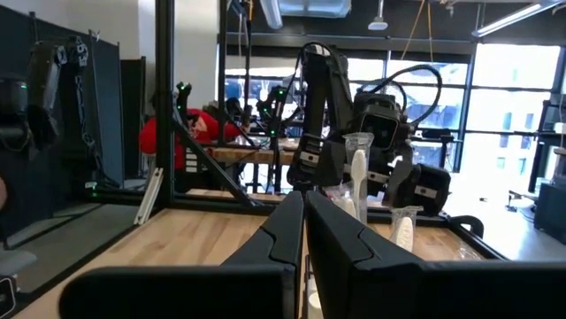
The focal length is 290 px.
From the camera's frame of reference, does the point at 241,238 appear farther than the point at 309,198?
Yes

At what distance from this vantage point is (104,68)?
317.1cm

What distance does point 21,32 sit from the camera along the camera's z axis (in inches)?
89.68

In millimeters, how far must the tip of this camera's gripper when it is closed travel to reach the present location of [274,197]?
731

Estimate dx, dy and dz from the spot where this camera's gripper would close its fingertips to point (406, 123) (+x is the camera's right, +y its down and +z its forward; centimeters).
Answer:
(14.8, -6.1, 25.4)

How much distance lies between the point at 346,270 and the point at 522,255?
2914 millimetres

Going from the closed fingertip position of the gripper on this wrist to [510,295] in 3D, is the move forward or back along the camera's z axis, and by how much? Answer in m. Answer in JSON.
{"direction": "back", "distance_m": 0.074}

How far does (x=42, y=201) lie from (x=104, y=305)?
321.7cm

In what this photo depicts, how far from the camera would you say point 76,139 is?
2.407 feet

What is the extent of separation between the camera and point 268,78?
14.253 ft

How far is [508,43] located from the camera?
3801 millimetres

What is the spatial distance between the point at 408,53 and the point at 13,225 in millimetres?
4735

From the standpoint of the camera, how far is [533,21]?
144.68 inches

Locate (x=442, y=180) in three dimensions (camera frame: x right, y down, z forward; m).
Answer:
(0.191, 0.028, 0.338)

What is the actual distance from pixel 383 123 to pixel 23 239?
2.906 meters

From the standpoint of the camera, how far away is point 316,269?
0.090 metres

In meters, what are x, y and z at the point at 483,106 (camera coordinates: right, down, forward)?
(2.902, -0.717, 4.085)

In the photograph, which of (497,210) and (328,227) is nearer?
(328,227)

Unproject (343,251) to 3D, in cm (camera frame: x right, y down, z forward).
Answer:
(1.4, 2.1, 6.5)

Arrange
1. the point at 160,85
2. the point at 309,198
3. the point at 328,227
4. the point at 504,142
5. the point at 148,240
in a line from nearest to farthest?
1. the point at 328,227
2. the point at 309,198
3. the point at 148,240
4. the point at 160,85
5. the point at 504,142

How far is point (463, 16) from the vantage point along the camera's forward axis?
12.752 ft

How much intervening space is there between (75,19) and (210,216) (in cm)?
384.3

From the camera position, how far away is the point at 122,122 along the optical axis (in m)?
3.469

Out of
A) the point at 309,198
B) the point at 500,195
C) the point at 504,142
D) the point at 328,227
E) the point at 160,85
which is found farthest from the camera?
the point at 504,142

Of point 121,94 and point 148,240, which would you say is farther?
point 121,94

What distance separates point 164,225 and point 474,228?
0.706 m

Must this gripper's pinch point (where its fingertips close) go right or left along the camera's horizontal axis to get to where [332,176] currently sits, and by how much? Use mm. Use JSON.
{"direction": "right", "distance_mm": 51}
